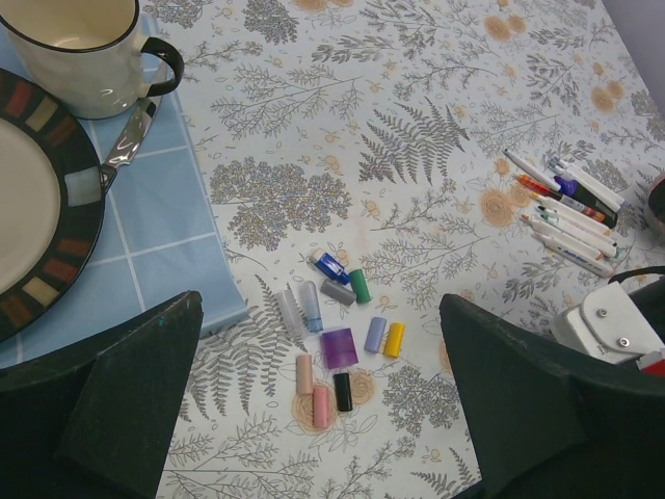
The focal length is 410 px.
how far away is the mug at (78,52) from the camera in this shot
(in cm)
Answer:
The mug at (78,52) is at a depth of 26.6 cm.
how far apart the mug at (78,52) and the dark-rimmed plate at (31,208)
(in cm)
Answer:
A straight line from the mug at (78,52) to the dark-rimmed plate at (31,208) would be 11.7 cm long.
Camera distance of the dark-rimmed plate at (31,208)? (in cm)
Answer:
From the lens, the dark-rimmed plate at (31,208) is about 29.6 cm away.
depth of the spot at pixel (636,314)
(in cm)
Answer:
Along the camera's viewing axis, the spot at pixel (636,314) is 27.4 cm out.
